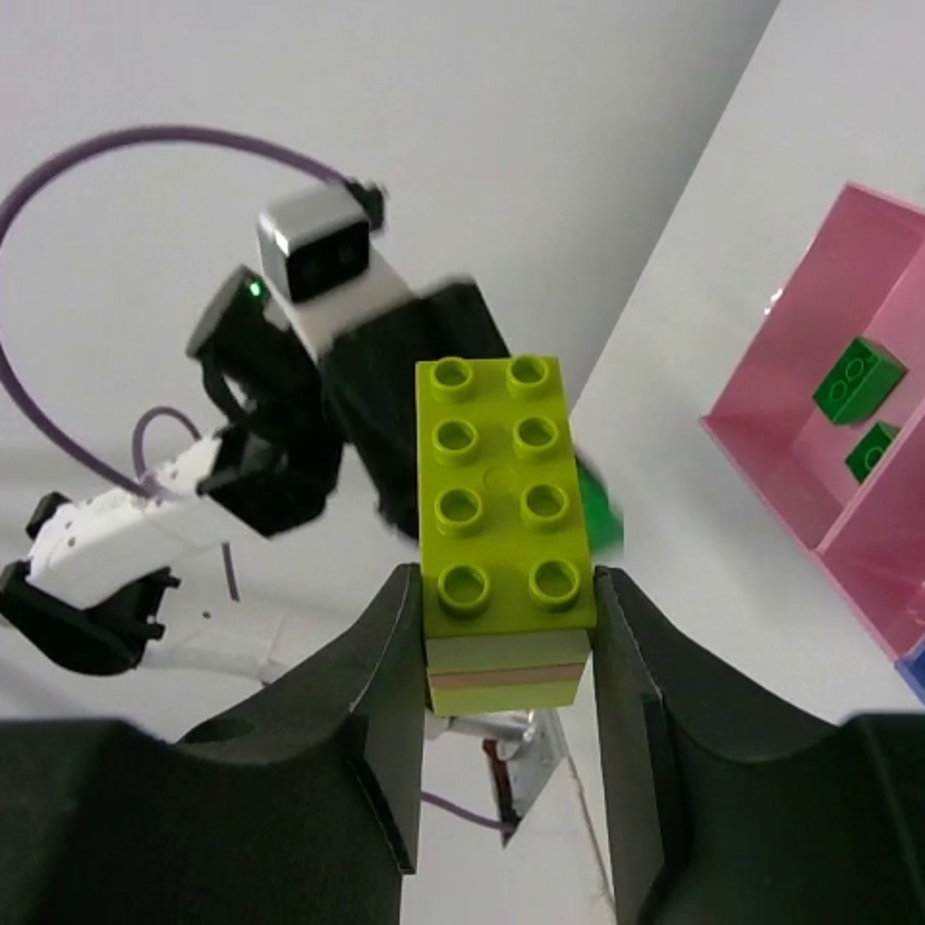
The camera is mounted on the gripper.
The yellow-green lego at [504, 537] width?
about 3.0 centimetres

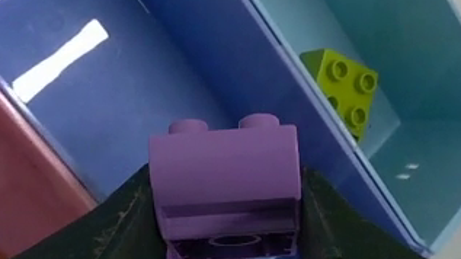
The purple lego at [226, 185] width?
about 3.4 centimetres

